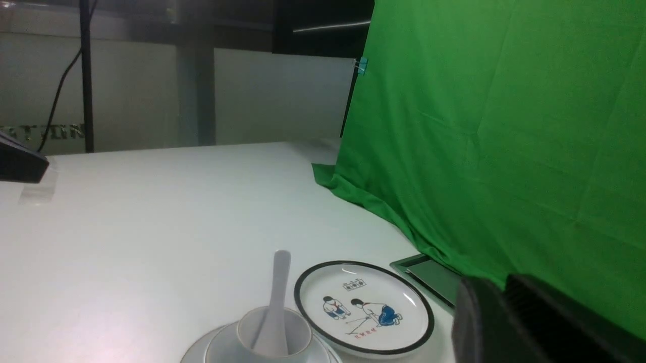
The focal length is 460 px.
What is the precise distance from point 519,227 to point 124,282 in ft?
1.887

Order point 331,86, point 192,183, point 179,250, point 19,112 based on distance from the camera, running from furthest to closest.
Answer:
point 331,86 → point 19,112 → point 192,183 → point 179,250

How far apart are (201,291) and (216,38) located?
4.117ft

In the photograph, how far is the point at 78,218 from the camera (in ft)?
2.355

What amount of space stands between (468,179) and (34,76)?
1.341 meters

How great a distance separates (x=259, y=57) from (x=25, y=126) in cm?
81.5

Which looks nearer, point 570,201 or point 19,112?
point 570,201

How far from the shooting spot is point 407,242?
850 mm

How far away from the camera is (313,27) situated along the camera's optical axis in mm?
1118

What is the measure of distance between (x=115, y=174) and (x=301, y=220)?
36.9 cm

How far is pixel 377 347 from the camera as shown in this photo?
1.870ft

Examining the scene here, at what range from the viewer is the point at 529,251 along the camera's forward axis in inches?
27.62

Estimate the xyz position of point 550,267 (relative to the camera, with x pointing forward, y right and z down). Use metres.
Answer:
(0.679, 0.322, 0.116)

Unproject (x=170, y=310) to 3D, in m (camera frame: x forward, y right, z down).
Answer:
(0.569, -0.201, 0.149)

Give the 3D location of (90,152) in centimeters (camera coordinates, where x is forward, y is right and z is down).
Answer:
(94.9, -50.0, -7.8)

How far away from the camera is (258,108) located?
1848mm

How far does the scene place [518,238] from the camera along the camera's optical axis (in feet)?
2.340

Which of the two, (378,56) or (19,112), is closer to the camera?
(378,56)

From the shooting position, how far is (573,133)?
25.14 inches

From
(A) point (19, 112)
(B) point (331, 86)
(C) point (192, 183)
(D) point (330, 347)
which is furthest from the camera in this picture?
(B) point (331, 86)

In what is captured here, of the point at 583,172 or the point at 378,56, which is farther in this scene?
the point at 378,56

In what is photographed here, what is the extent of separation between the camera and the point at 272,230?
2.618 ft

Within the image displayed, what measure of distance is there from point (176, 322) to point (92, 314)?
0.311ft
